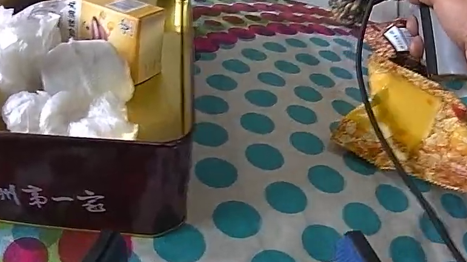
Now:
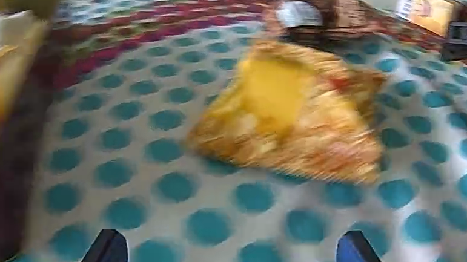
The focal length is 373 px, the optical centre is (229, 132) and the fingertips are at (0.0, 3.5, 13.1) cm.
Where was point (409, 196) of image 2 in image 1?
out of view
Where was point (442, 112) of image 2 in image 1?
out of view
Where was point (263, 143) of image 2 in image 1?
[397, 152]
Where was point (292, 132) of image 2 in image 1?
[420, 147]
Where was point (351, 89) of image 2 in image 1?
[466, 119]
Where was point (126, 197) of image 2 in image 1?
[281, 182]
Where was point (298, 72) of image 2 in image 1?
[427, 95]
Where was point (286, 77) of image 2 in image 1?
[420, 98]
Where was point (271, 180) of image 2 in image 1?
[404, 185]
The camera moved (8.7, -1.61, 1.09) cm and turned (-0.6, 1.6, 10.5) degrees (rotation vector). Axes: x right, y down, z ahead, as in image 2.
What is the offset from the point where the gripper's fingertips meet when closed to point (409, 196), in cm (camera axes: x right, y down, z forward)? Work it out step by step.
In image 1: out of view, so can't triangulate
Estimated depth ≈ 20.4 cm
Right of the camera ≈ 10.8 cm
Down from the camera ≈ 3.9 cm
From the fingertips = (right, down, depth) - fingertips = (10.8, 3.9, 20.4) - (0.0, 3.5, 13.1) = (10.8, 0.4, 7.3) cm
Between the fingers? no
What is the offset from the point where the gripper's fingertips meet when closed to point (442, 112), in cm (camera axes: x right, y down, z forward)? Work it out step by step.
In image 1: out of view, so can't triangulate
Estimated depth ≈ 27.2 cm
Right of the camera ≈ 17.5 cm
Down from the camera ≈ -1.7 cm
From the fingertips = (right, down, depth) - fingertips = (17.5, -1.7, 27.2) - (0.0, 3.5, 13.1) = (17.5, -5.2, 14.1) cm
Between the fingers? no
